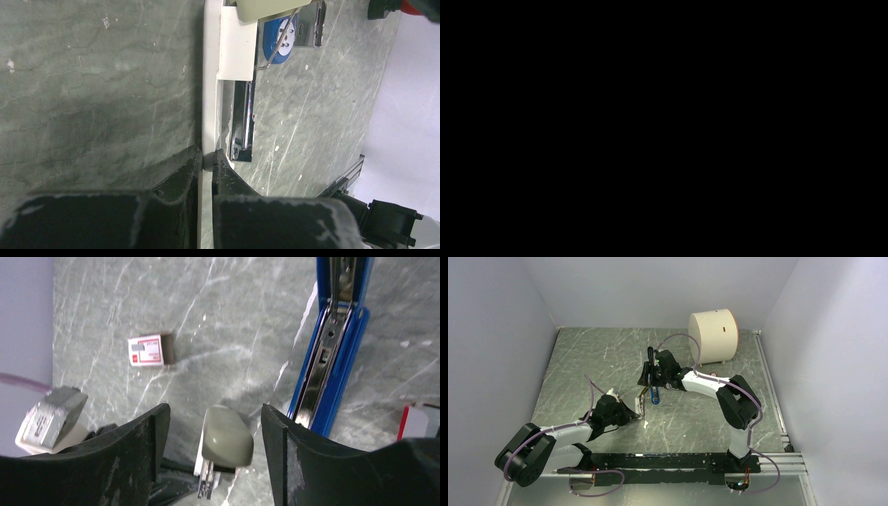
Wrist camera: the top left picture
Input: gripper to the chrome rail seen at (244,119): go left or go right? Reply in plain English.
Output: With the gripper as reference, the chrome rail seen at (244,119) sits to the right.
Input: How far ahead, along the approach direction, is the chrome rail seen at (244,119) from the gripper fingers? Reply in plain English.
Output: The gripper's remaining advance to be level with the chrome rail seen at (244,119) is 0.8cm.
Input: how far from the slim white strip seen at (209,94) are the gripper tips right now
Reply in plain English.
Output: The straight-line distance between the gripper tips and the slim white strip seen at (209,94) is 4.3cm.
